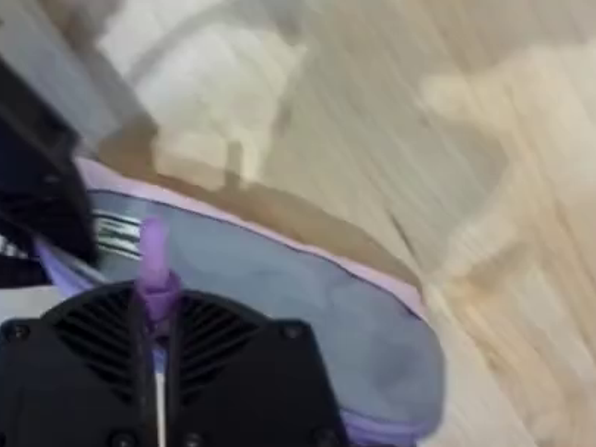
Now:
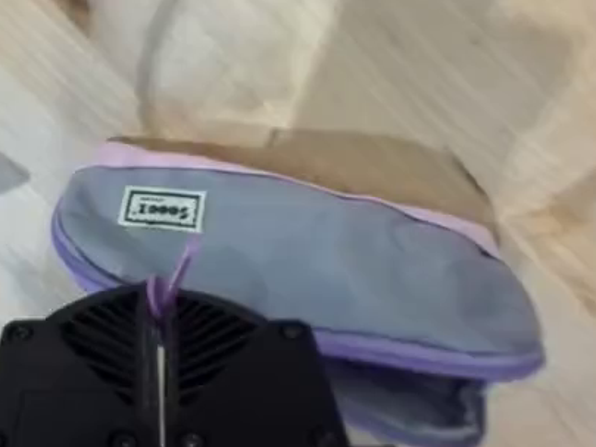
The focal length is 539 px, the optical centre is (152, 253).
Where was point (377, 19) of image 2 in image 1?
[343, 87]
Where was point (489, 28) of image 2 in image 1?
[435, 111]
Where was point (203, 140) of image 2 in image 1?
[172, 171]
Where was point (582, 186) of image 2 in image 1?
[496, 259]
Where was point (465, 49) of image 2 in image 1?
[414, 125]
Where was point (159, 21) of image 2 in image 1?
[147, 54]
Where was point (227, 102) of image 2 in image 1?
[199, 139]
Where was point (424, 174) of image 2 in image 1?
[367, 231]
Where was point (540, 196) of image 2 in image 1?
[462, 264]
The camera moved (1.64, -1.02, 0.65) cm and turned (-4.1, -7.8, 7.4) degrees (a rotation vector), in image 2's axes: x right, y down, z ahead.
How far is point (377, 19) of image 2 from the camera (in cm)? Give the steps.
Match in image 1: (343, 87)
Lens distortion: small
Corrected for the turn = (343, 87) rotated by (4.1, 7.8, -7.4) degrees = (409, 2)
Parallax in x = 409 - 377 = 32 px
Pixels from centre = 409 - 152 = 257 px
Depth = (focal length * move right - pixels from centre * move ahead) / parallax = (539 * 1.64 - 257 * 0.65) / 32 = (883.96 - 167.05) / 32 = 716.91 / 32 = 22.4 cm
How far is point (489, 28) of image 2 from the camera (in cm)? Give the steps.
Match in image 1: (435, 111)
Lens distortion: small
Corrected for the turn = (435, 111) rotated by (4.1, 7.8, -7.4) degrees = (519, 10)
Parallax in x = 519 - 489 = 30 px
Pixels from centre = 519 - 152 = 367 px
Depth = (focal length * move right - pixels from centre * move ahead) / parallax = (539 * 1.64 - 367 * 0.65) / 30 = (883.96 - 238.55) / 30 = 645.41 / 30 = 21.5 cm
